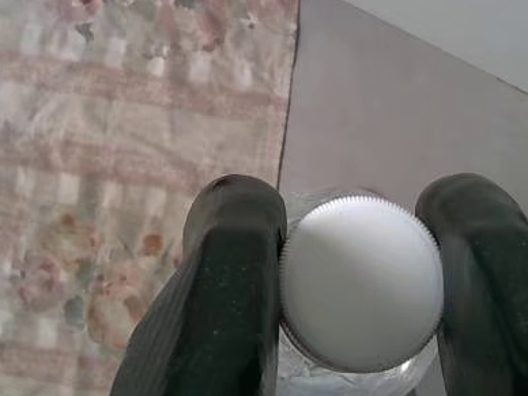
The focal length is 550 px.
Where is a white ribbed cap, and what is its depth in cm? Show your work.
Position in the image: (361, 266)
Endpoints: (359, 196), (365, 371)
Size in the image = sqrt((365 - 359)**2 + (371 - 196)**2) = 175 px
True size ~ 2.6 cm
Depth = focal length * true size / size in the image = 550 * 2.6 / 175 = 8.2 cm
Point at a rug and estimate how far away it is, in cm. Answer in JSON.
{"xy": [125, 79], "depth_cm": 65.4}
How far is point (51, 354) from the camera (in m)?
0.660
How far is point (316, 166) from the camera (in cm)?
65.6
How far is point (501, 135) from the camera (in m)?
0.651
